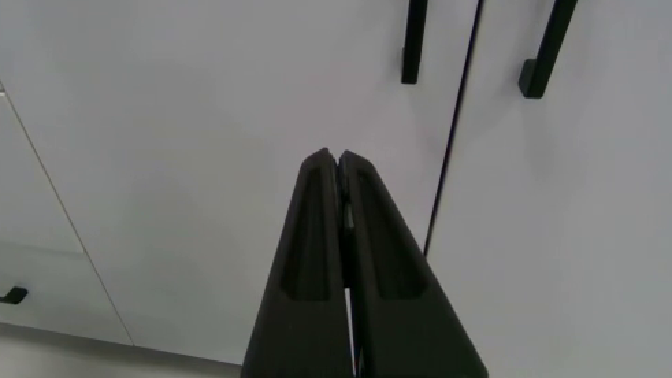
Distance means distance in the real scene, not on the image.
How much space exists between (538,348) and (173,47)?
467 mm

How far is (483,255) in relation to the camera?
41.2cm

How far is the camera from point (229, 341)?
59.2 centimetres

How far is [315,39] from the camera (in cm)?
30.3

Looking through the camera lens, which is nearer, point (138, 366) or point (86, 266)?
point (86, 266)

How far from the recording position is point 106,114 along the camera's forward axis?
37.3 centimetres

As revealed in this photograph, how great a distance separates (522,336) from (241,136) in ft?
1.164

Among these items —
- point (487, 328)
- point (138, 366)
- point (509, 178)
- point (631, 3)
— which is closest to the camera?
point (631, 3)

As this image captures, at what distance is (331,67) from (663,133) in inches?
9.01

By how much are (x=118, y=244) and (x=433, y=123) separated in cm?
37.0

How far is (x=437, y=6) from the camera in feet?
0.921

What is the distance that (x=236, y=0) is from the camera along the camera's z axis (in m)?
0.293

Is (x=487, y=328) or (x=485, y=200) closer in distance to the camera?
(x=485, y=200)

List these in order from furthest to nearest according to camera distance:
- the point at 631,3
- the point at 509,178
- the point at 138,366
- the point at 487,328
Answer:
the point at 138,366
the point at 487,328
the point at 509,178
the point at 631,3

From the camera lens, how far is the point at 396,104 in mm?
328

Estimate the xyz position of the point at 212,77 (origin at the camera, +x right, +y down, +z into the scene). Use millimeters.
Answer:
(-93, -85, 334)

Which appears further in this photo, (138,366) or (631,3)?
(138,366)

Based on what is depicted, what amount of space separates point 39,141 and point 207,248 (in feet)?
0.633

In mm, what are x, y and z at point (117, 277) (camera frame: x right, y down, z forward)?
(-268, 109, 535)

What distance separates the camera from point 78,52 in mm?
336

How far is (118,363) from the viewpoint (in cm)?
72.3

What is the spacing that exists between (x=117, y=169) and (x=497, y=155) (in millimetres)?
336

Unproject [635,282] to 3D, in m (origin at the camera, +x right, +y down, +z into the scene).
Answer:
(0.263, 0.082, 0.411)
